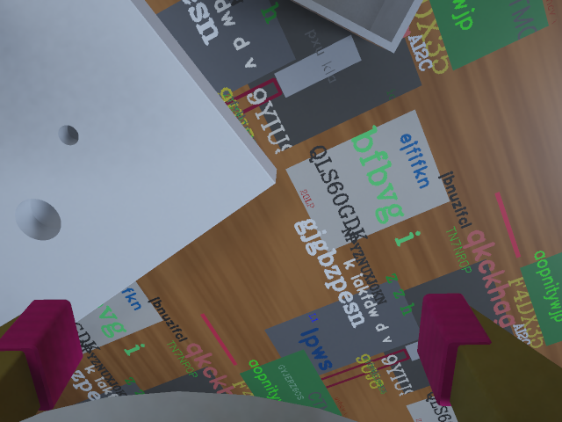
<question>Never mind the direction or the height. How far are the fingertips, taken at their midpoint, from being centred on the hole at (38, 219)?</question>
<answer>10 centimeters</answer>
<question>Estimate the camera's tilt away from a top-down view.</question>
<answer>23°</answer>
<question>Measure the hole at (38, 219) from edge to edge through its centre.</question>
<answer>2 centimeters</answer>
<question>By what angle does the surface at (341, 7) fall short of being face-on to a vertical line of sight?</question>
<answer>0°</answer>
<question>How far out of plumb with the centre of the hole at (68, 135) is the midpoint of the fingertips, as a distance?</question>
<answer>8 centimeters</answer>
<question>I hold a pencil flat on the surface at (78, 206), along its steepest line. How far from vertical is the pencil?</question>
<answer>90°</answer>
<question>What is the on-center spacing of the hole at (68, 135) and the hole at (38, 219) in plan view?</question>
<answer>4 centimeters</answer>
